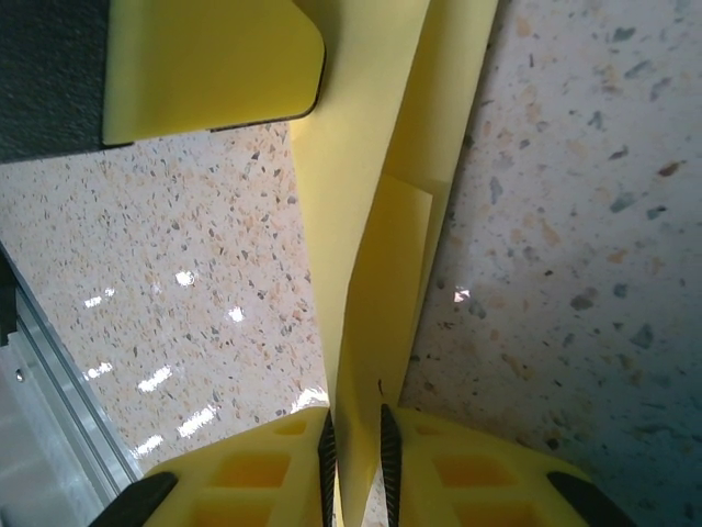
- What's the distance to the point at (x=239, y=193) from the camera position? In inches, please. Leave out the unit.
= 4.7
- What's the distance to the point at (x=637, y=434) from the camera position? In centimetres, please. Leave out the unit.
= 6.8
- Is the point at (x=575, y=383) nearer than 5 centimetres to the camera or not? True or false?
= False
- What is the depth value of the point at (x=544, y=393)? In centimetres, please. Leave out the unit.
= 7.7
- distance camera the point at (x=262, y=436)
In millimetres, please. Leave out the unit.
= 76
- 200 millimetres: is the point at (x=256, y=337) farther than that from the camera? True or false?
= False
